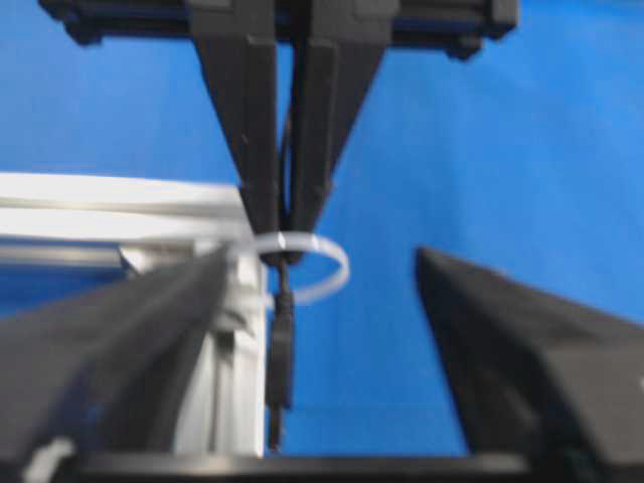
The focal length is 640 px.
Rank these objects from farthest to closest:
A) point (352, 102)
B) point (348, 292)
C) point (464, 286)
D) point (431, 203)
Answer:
point (431, 203), point (348, 292), point (352, 102), point (464, 286)

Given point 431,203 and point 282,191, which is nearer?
point 282,191

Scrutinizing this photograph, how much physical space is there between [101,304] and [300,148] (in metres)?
0.109

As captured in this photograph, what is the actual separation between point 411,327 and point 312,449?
0.232 ft

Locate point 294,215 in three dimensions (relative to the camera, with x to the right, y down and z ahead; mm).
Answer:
(-5, -7, 214)

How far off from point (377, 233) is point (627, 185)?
15.0 cm

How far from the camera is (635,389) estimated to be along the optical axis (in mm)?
76

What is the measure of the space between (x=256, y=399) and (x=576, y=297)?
16.6 centimetres

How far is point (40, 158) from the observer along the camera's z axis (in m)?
0.313

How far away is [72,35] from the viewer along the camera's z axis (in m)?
0.202

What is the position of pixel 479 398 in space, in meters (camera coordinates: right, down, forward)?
(0.033, 0.032, 0.125)

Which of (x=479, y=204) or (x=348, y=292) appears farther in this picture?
(x=479, y=204)

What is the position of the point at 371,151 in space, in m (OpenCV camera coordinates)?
(0.033, -0.046, 0.343)

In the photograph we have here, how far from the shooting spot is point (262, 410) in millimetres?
231

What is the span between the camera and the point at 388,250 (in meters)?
0.306

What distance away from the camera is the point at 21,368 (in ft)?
0.262

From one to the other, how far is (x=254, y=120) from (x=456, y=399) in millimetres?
102

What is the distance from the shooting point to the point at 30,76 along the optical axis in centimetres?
34.4

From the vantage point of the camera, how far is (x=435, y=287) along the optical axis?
0.458ft

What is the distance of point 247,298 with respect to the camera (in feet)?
0.797

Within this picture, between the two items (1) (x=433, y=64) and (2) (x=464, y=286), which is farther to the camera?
(1) (x=433, y=64)

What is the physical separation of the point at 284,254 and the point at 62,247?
10.7 centimetres

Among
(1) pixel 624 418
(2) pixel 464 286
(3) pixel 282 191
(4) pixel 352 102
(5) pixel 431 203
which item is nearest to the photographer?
(1) pixel 624 418
